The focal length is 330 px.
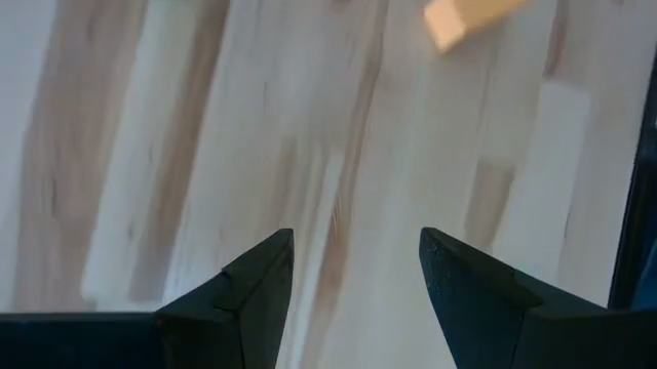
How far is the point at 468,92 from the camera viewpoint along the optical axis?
0.235 meters

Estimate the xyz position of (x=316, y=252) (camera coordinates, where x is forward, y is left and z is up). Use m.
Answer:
(0.212, 0.009, -0.042)

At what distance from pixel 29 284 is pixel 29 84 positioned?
0.359 ft

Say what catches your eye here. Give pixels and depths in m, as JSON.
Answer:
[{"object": "orange block", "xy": [467, 18], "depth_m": 0.203}]

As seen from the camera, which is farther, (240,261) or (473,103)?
(473,103)

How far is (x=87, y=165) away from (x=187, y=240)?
2.71 inches

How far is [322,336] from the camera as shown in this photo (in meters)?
0.213

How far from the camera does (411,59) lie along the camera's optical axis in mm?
226

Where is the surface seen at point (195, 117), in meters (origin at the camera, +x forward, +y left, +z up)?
(0.197, 0.080, 0.042)

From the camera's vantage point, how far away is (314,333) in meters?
0.212

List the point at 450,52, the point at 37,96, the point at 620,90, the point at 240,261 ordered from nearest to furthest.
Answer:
the point at 240,261 < the point at 37,96 < the point at 450,52 < the point at 620,90

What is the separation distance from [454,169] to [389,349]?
130 mm

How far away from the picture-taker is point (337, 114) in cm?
21.5

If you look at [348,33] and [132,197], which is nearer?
[132,197]

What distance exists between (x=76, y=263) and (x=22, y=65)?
11.3 cm

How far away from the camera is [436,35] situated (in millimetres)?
225

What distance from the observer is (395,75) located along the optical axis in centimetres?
22.3

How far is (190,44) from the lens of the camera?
197 millimetres
